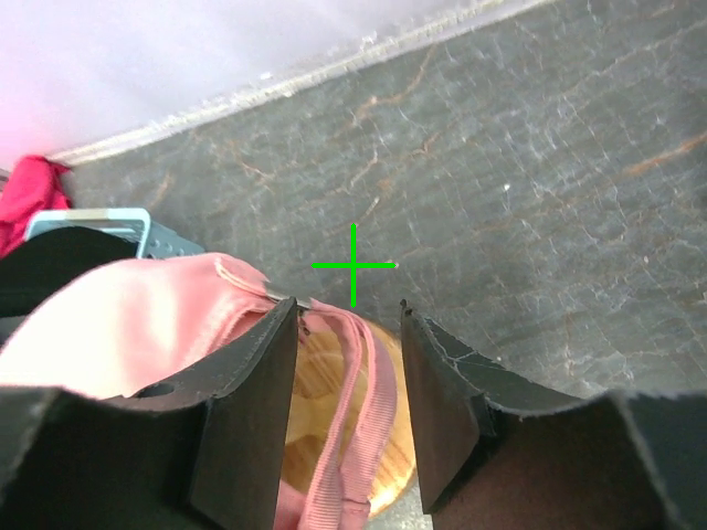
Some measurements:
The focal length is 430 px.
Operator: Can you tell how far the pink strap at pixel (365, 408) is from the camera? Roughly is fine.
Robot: 18 cm
